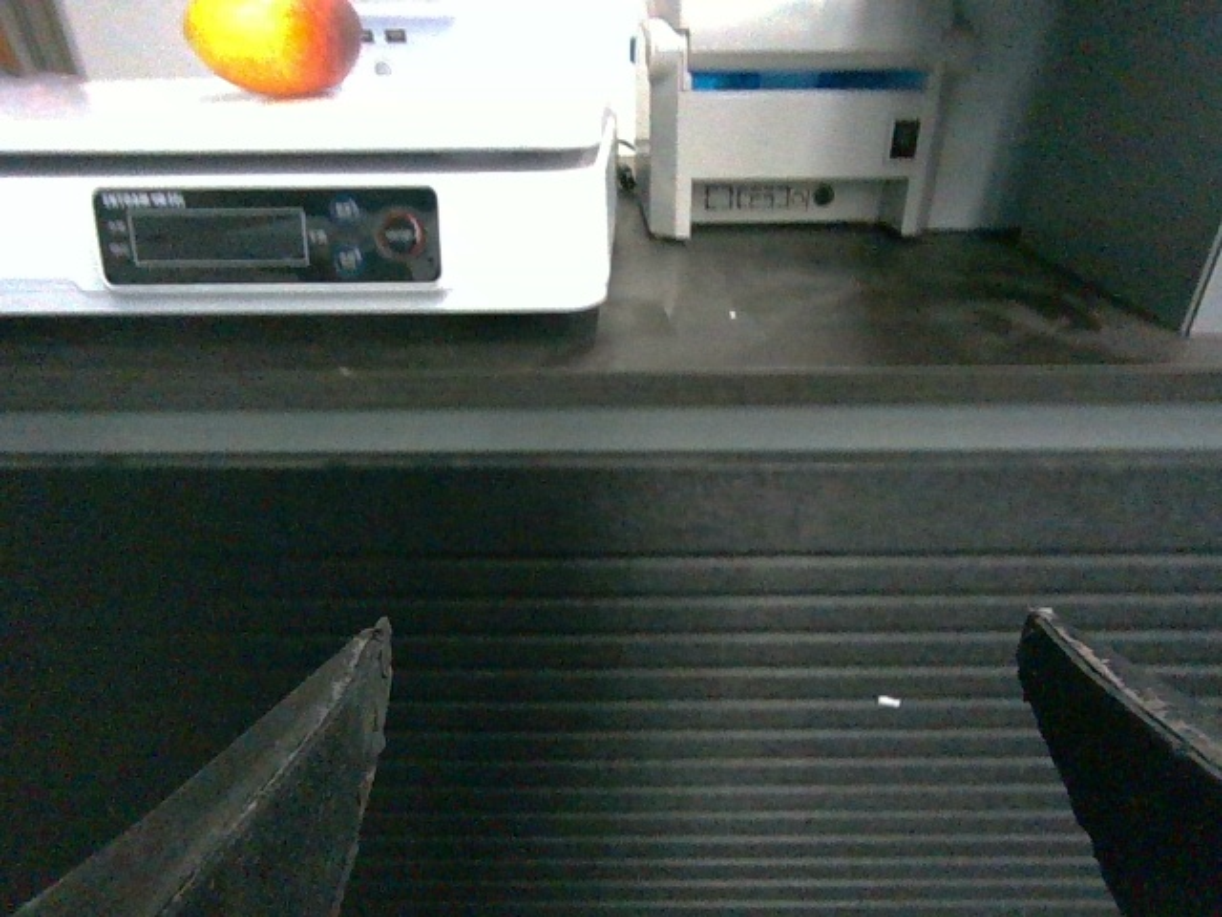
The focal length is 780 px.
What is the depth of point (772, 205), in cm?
49.0
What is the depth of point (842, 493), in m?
0.329
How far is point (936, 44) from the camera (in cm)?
42.4
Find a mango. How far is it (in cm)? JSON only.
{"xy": [273, 44], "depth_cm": 34.8}
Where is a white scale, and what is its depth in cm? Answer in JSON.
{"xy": [304, 211], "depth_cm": 28.8}
